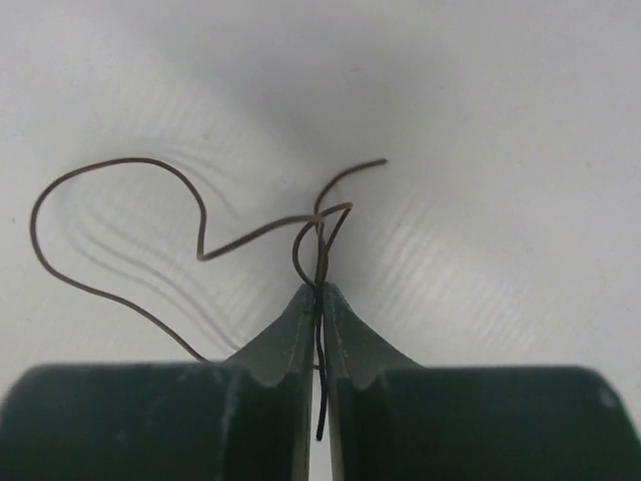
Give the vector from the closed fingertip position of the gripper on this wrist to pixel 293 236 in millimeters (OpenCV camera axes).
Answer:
(-9, -21, 0)

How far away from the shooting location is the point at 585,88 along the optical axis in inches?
5.44

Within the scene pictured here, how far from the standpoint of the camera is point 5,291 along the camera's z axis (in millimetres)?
155

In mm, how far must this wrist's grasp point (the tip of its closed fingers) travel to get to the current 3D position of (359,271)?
18

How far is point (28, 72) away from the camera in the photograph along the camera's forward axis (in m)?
0.139

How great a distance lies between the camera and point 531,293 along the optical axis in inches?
6.03

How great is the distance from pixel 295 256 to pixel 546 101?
0.107 meters

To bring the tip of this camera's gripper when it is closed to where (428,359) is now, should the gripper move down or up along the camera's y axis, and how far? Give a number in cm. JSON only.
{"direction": "down", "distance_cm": 2.9}

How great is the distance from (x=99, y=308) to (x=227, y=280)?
0.177 ft

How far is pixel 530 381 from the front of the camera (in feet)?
0.107

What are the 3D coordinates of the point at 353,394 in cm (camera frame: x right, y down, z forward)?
(0.3, 1.6, 4.3)

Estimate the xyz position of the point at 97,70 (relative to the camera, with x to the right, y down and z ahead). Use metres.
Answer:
(-0.080, -0.063, 0.139)

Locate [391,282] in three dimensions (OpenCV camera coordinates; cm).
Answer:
(2.7, 1.4, 15.3)

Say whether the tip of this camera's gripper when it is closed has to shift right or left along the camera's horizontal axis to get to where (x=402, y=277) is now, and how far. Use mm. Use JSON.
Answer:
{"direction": "right", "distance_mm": 33}

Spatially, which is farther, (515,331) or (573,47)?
(515,331)

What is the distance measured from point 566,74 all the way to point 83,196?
183 millimetres

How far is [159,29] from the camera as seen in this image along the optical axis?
13.6 centimetres

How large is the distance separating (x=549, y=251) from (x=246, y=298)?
119 mm

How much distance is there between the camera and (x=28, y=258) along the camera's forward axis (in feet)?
0.499

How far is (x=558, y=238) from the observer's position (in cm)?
14.9

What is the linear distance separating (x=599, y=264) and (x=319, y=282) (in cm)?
10.9

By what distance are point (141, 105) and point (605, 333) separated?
20.0 centimetres

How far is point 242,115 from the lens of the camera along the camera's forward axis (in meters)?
0.141
